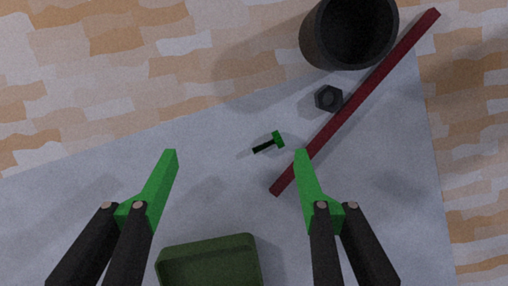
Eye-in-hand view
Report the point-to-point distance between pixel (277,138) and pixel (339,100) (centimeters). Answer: 5.5 cm.
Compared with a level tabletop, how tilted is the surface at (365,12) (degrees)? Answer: 89 degrees.
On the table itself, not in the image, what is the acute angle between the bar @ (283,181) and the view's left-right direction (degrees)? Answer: 50 degrees.
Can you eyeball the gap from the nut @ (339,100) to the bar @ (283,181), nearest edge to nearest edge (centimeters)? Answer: 0.4 cm.
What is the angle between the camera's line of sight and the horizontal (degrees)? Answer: 74 degrees.
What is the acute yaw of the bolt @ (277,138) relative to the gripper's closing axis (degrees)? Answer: 26 degrees.
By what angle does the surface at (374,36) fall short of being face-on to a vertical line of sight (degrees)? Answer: 89 degrees.
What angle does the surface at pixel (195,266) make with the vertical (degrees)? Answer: 90 degrees.
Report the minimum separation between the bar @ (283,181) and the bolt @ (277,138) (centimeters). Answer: 1.7 cm.
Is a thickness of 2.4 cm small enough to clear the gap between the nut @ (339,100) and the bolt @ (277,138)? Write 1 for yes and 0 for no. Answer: 1
